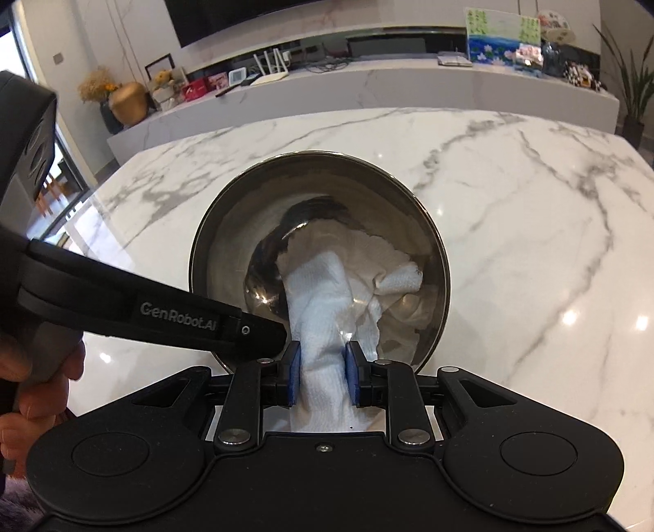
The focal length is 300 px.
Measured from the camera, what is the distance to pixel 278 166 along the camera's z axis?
0.393ft

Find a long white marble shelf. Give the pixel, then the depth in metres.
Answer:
(368,90), 1.194 metres

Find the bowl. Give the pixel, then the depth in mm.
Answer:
[319,228], 146 mm

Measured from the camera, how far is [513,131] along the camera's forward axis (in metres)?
0.344

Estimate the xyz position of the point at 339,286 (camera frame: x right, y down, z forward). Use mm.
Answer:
(6, 5, 141)

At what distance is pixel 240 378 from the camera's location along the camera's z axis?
7.9 centimetres

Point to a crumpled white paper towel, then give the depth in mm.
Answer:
(322,303), 139 mm

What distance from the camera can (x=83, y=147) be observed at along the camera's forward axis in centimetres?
180.7

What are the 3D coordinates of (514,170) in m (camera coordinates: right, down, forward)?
(0.214, -0.118, 0.282)

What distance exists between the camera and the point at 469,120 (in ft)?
1.252

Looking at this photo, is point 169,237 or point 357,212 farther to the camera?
point 169,237

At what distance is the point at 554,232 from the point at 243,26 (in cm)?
181.8

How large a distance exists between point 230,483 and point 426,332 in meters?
0.101

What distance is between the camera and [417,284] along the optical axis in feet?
0.424

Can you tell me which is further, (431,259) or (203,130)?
(203,130)

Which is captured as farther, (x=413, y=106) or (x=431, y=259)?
(x=413, y=106)

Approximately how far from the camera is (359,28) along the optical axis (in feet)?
3.769

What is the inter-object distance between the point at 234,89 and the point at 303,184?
1.699 metres

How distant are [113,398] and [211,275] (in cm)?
16.8

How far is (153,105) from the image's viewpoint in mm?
1783
